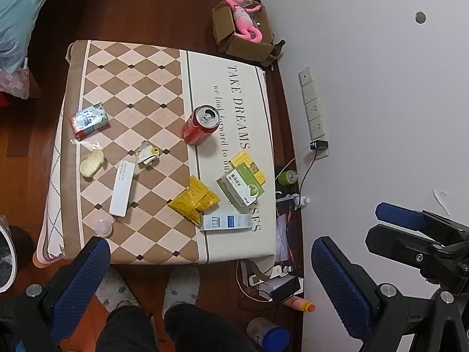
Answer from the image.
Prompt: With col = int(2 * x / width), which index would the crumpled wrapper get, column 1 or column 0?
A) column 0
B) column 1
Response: A

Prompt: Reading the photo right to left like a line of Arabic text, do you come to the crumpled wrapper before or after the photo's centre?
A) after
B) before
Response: A

